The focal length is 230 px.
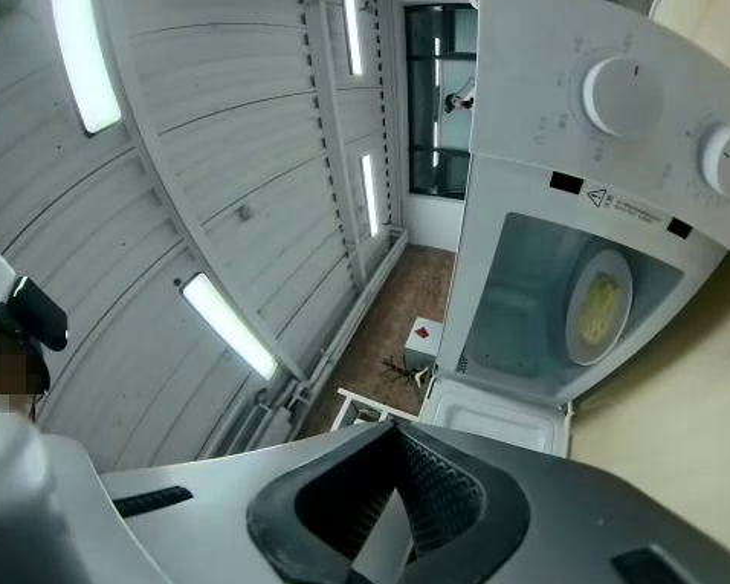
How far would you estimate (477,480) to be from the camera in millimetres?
51

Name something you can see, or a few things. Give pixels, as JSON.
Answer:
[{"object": "plate", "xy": [597, 308]}]

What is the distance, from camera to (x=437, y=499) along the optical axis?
0.067 meters

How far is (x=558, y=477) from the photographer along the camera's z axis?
0.134 ft

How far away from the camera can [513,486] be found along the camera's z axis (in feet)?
0.144

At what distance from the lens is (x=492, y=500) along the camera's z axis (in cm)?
4.1
